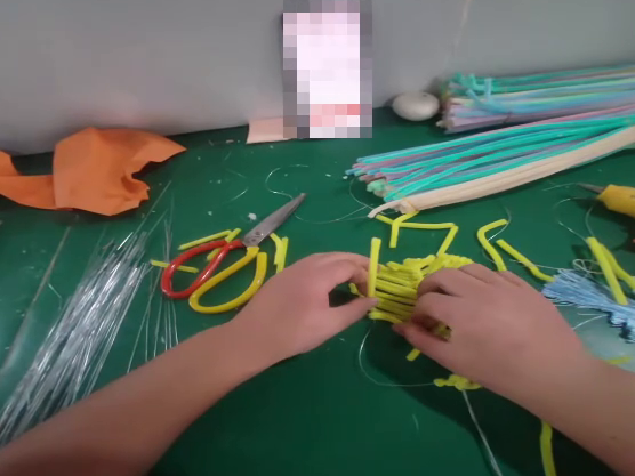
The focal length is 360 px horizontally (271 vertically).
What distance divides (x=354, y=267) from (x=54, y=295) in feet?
1.075

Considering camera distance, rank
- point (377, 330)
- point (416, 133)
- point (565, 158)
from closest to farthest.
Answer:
point (377, 330) → point (565, 158) → point (416, 133)

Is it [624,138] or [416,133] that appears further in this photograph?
[416,133]

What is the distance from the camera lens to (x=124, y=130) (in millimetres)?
518

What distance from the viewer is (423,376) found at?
0.254 metres

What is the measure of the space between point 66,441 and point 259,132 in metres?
0.467

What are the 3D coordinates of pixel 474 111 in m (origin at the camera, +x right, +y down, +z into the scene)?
(0.175, -0.184, 0.430)

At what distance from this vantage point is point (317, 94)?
0.436 metres

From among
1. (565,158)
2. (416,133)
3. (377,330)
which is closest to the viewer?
(377,330)

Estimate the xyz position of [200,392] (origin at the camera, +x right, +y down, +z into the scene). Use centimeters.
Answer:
(-8.1, 14.1, 23.0)

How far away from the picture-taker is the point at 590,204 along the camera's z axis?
1.159 ft

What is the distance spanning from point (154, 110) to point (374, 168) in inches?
13.60

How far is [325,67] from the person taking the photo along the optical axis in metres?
0.438

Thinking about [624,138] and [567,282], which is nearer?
[567,282]

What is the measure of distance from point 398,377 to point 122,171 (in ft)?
1.500

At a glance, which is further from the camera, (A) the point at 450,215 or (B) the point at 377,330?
(A) the point at 450,215

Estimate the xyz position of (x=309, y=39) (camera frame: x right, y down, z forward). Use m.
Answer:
(-0.009, -0.289, 0.441)

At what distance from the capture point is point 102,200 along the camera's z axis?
42.8cm

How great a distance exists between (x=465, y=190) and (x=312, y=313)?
0.713 ft

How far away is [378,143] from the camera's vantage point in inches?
18.41

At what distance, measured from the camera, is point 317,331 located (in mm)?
247

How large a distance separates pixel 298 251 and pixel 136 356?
0.200 metres

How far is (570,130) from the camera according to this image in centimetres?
37.1
